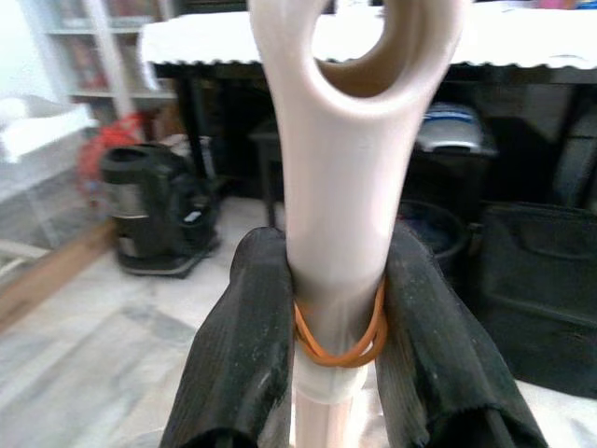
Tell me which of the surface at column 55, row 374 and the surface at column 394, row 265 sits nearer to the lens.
surface at column 394, row 265

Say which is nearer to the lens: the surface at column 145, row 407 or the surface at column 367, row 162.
surface at column 367, row 162

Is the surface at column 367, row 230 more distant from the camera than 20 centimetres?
Nope.

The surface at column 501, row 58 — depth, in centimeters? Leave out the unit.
91.8

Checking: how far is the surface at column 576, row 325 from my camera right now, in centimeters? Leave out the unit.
79.1

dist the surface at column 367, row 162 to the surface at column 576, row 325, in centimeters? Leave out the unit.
94.7

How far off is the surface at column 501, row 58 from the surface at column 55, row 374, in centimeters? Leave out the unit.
135.8

